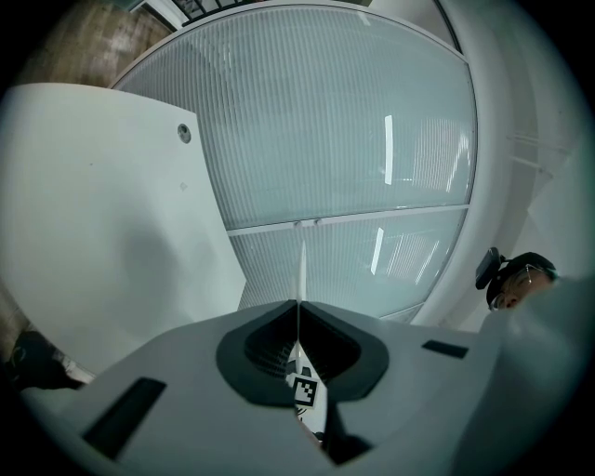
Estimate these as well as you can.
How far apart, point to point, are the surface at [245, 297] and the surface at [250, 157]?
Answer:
~893 mm
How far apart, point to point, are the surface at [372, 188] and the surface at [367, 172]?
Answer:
~82 mm
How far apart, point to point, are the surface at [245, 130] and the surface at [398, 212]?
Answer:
~829 mm
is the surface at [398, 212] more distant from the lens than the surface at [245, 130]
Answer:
yep
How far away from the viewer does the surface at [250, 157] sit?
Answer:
Approximately 527 mm.
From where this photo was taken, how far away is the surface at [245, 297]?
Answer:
It's 932 mm away.
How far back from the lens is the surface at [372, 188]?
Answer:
The camera is 615 mm from the surface at [372, 188].
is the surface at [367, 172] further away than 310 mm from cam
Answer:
yep
